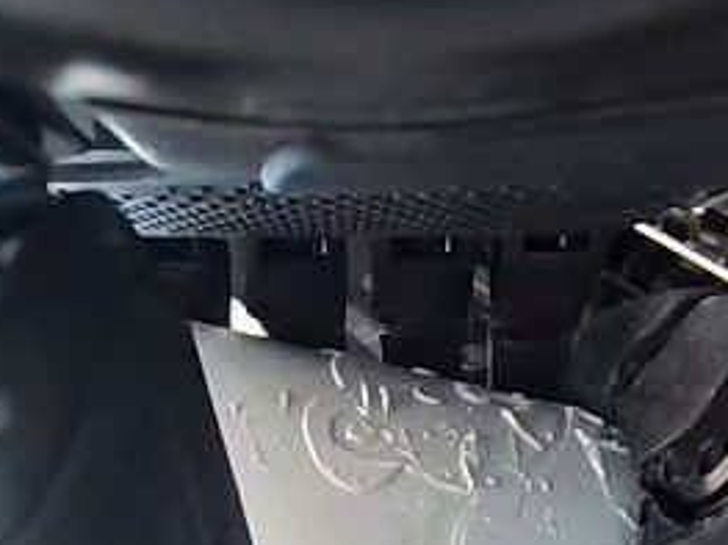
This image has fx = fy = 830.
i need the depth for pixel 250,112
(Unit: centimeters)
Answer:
5.5 centimeters
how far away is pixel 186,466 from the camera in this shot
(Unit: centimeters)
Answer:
6.2 centimeters
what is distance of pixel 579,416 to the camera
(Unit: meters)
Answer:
0.089 meters
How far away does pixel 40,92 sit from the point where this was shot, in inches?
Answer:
2.1 inches
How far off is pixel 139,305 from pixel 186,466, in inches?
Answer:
0.5 inches
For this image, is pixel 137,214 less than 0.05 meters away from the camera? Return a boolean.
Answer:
False
